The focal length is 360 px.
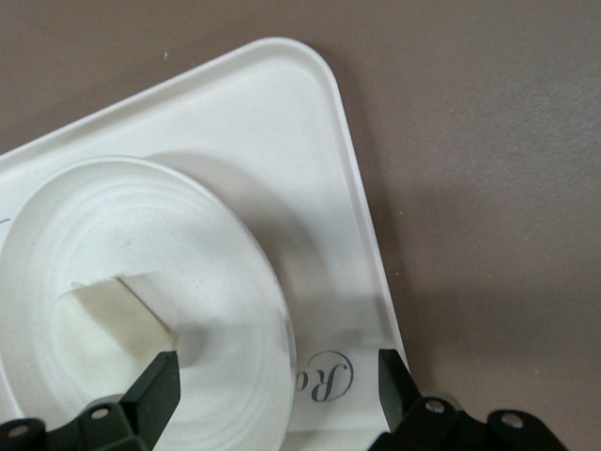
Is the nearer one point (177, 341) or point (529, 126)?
point (529, 126)

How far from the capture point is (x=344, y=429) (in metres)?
0.19

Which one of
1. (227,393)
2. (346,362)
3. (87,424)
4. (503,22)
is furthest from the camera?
(227,393)

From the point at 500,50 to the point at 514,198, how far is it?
0.213 feet

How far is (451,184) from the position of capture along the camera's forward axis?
16.8 centimetres

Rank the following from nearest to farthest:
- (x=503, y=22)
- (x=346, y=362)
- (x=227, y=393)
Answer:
(x=503, y=22)
(x=346, y=362)
(x=227, y=393)

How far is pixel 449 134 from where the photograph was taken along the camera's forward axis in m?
0.17

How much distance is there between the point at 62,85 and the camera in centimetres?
22.9

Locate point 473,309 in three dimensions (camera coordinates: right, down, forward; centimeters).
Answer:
(8.1, 3.9, 17.1)

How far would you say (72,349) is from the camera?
0.607 ft

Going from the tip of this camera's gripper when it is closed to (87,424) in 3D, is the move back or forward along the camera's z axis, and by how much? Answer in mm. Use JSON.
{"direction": "back", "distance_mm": 63}

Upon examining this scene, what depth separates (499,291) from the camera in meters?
0.17

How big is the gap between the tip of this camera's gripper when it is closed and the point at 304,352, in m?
0.04

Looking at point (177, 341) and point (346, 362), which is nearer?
point (346, 362)

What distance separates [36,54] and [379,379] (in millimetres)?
281

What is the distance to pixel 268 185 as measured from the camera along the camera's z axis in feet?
0.63

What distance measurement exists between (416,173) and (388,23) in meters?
0.07

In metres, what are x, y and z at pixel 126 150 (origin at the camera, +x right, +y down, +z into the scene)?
(-0.105, -0.046, 0.216)

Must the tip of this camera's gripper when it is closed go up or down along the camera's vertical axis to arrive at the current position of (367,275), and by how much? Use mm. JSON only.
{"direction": "up", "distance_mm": 35}

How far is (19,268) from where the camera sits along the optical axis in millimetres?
223

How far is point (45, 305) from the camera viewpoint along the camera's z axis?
236 mm

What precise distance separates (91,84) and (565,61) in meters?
0.25

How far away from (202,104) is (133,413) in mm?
150

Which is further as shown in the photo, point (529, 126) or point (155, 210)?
point (155, 210)

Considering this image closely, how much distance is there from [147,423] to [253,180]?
0.390 ft

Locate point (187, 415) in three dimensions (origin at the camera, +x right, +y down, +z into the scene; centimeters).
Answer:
(-7.1, 11.7, 22.3)

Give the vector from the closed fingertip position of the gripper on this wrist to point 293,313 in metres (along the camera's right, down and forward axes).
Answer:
(0.006, -0.013, 0.032)
